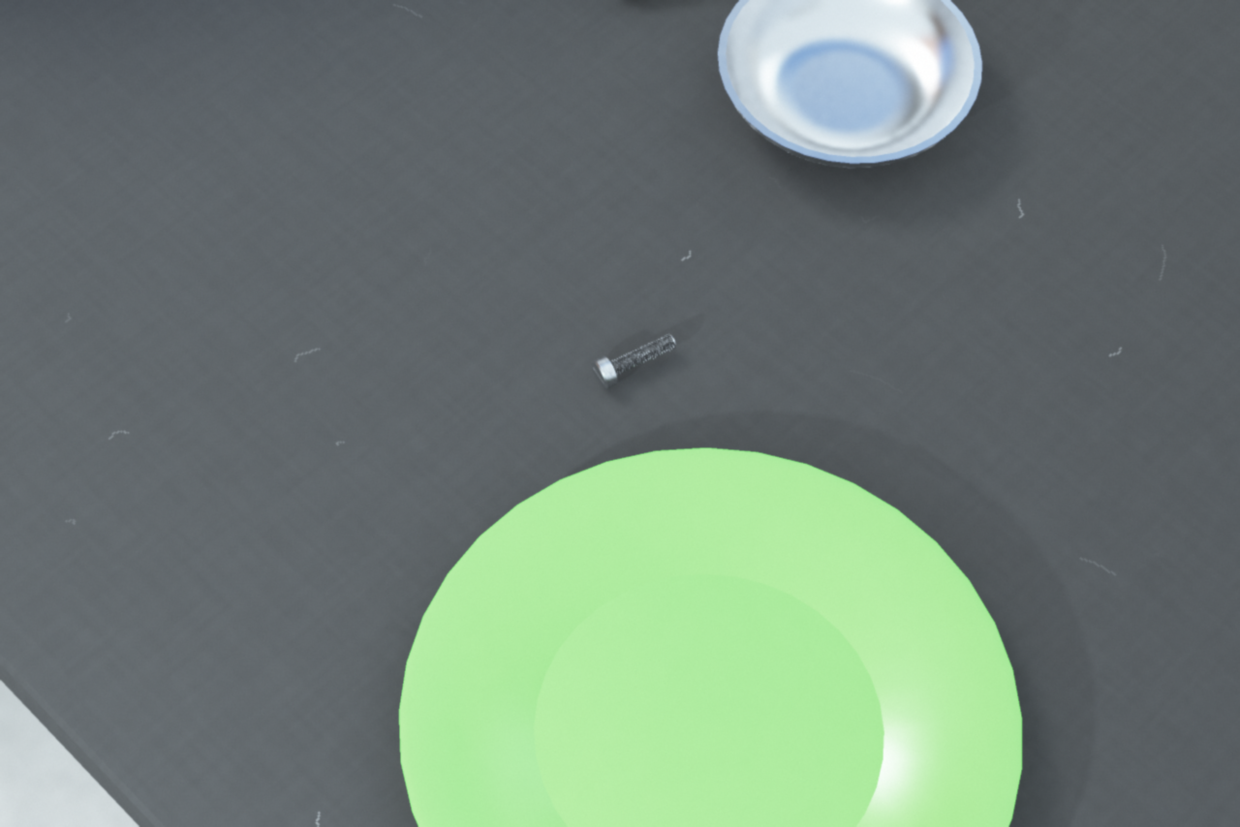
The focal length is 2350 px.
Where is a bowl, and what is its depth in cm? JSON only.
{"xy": [851, 76], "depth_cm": 91.7}
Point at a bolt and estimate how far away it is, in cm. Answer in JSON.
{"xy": [629, 360], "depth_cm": 84.2}
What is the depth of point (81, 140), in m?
0.900
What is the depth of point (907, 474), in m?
0.827
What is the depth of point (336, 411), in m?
0.838
